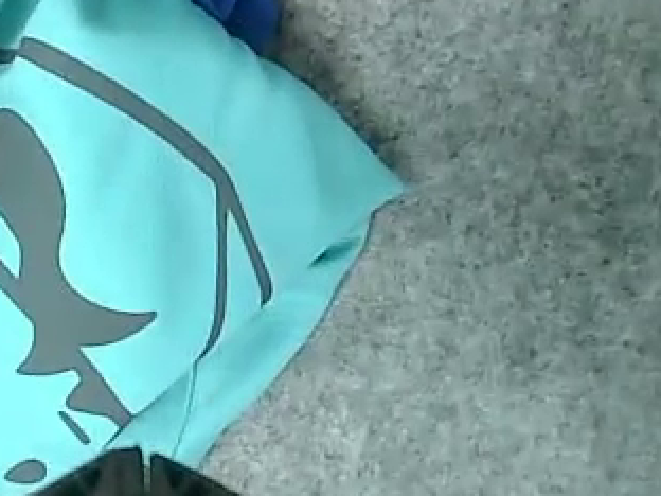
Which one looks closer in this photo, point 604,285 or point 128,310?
point 128,310

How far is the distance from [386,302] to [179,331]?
66mm

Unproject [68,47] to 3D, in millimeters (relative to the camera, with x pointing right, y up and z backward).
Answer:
(-51, 39, -185)

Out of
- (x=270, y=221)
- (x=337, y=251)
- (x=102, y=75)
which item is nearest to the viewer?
(x=102, y=75)

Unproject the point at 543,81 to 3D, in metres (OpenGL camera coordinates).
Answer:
(0.052, 0.041, -0.250)

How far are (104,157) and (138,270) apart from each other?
0.95 inches

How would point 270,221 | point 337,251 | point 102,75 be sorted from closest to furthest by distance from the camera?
point 102,75, point 270,221, point 337,251

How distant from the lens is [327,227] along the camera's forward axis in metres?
0.220

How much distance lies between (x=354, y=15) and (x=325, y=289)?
0.069 meters

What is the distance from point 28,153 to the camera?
0.192 m

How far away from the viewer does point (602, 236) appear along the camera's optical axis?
251 millimetres

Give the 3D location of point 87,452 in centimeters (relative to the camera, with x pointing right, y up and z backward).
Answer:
(-5.3, -4.5, -20.3)

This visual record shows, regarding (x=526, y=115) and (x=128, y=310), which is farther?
(x=526, y=115)

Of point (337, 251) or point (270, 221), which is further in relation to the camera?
point (337, 251)

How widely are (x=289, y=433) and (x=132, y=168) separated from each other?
0.292ft

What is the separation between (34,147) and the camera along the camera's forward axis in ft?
0.625

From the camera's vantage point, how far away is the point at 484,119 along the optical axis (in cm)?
24.9

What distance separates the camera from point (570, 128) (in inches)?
9.86

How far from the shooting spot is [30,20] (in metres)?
0.190

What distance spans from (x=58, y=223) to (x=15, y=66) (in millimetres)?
33

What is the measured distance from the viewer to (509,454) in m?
0.249

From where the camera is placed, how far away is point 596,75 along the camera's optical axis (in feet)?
0.822

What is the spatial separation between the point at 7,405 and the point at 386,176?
0.339ft
